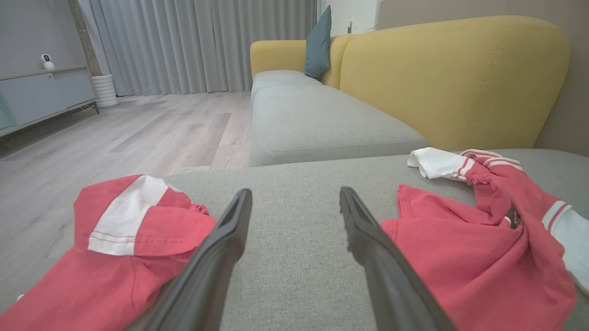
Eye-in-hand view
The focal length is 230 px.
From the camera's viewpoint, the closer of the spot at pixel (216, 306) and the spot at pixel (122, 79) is the spot at pixel (216, 306).
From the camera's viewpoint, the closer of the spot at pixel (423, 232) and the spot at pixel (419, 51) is the spot at pixel (423, 232).
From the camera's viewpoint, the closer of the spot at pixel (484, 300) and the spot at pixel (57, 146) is the spot at pixel (484, 300).
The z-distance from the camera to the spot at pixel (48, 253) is 73.6cm.
